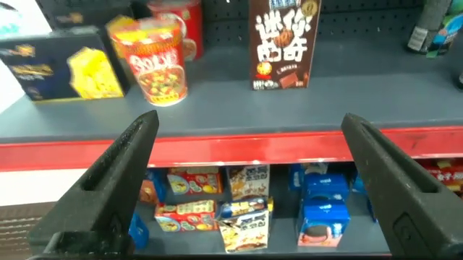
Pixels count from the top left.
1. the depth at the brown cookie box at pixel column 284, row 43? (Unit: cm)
33 cm.
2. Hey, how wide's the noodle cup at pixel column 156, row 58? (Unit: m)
Probably around 0.08 m.
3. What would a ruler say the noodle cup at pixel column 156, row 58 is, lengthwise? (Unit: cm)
It's 13 cm long.
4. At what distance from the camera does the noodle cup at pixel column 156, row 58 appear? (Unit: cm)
Estimated at 31 cm.
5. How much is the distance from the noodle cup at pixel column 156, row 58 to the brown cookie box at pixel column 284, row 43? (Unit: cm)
Roughly 17 cm.
